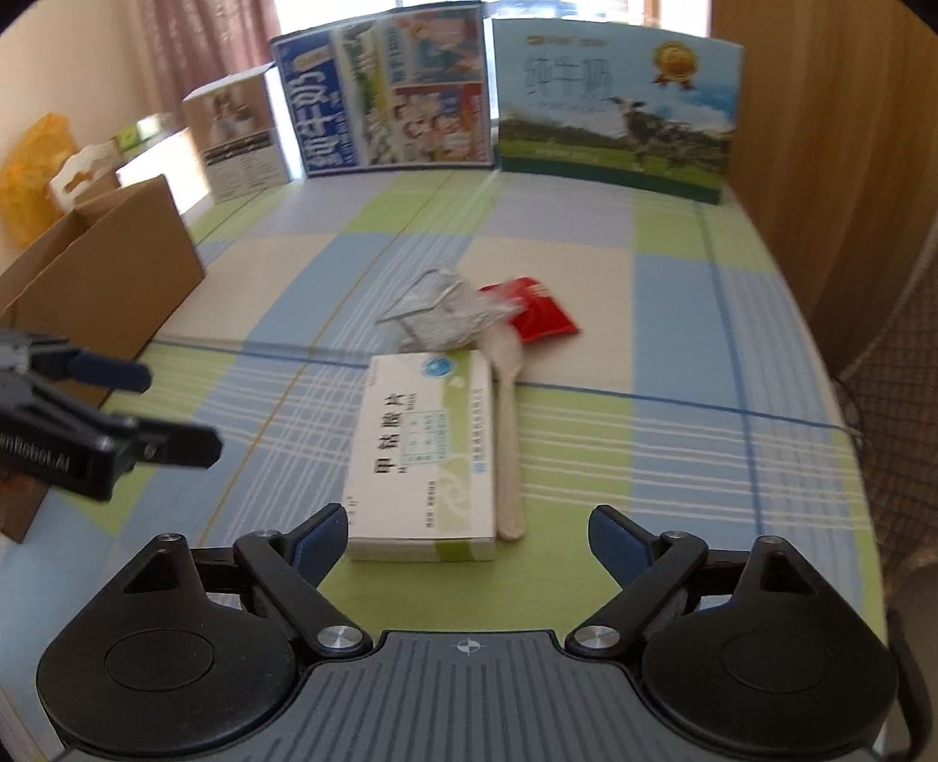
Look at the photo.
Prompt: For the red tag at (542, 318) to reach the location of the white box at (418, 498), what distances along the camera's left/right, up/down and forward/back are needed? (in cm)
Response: left 7.1 / down 9.8 / back 8.5

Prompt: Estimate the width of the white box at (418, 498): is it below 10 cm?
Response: Yes

